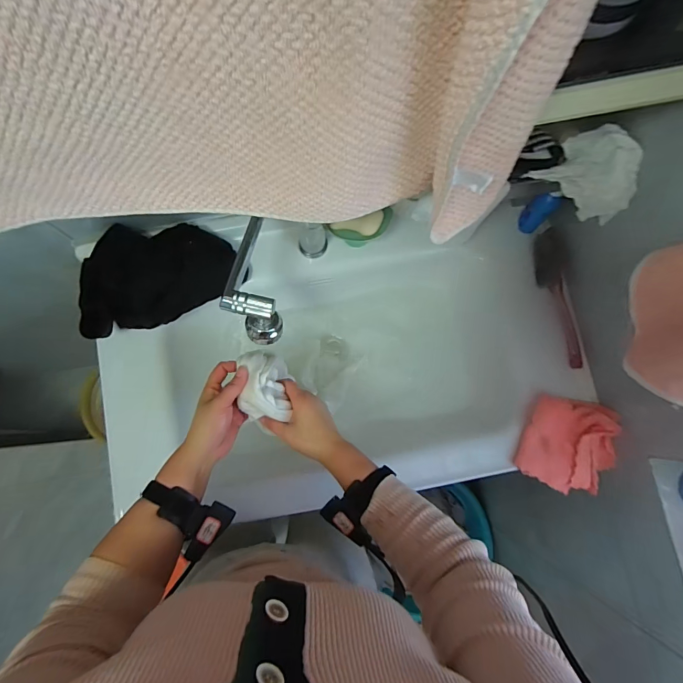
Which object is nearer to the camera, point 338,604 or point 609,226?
point 338,604

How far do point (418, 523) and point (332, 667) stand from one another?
0.715 ft

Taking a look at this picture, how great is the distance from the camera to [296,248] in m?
0.700

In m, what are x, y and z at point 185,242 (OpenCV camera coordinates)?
(-0.251, -0.157, 0.607)

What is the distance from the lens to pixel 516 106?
260 mm

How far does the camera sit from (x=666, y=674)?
1.915 ft

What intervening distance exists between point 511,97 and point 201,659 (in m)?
0.401

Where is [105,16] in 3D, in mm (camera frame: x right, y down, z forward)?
(-116, -158, 191)

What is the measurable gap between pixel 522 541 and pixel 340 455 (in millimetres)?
795

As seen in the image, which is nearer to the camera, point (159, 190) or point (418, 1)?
point (418, 1)

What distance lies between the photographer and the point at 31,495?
1.305m

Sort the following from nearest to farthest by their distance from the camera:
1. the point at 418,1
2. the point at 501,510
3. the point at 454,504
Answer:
the point at 418,1 < the point at 501,510 < the point at 454,504

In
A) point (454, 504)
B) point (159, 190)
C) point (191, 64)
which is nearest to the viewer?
point (191, 64)

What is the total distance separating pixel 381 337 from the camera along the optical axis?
79.0 centimetres

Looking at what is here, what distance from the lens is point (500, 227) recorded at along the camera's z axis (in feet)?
2.295

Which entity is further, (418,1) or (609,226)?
(609,226)

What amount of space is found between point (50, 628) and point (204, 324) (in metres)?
0.489

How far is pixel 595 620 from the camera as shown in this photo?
738mm

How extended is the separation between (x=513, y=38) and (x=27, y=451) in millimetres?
1749

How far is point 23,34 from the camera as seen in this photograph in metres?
0.192

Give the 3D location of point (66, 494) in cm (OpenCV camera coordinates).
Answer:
(-98.6, 55.1, 129.2)

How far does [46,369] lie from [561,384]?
1660 millimetres

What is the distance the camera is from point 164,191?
0.323 meters
